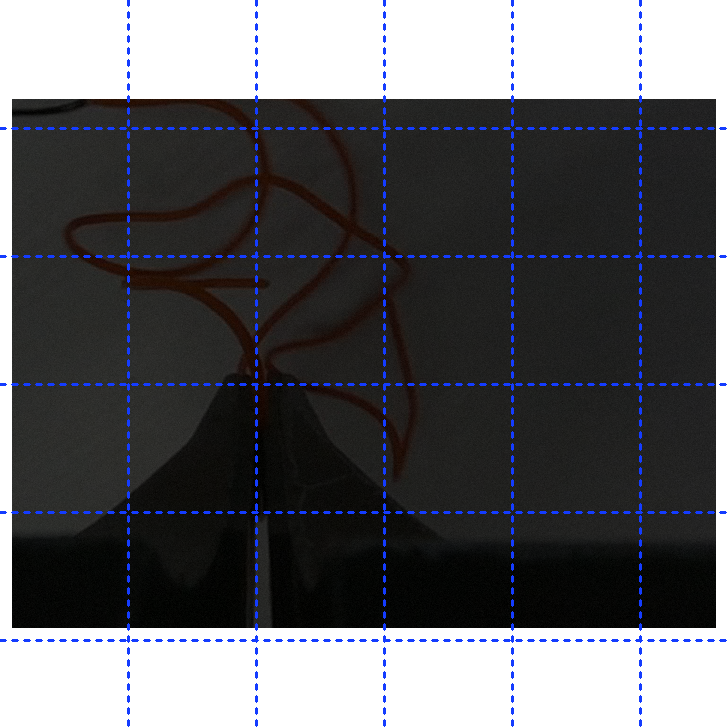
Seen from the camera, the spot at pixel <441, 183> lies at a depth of 6.5in.
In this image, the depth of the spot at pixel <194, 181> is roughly 6.3in.
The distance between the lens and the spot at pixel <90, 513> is 7.3in.
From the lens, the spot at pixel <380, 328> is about 6.9in away.
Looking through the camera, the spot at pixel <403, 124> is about 6.3in away.
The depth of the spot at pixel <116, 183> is 6.3in.
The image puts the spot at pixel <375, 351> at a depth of 7.0in.
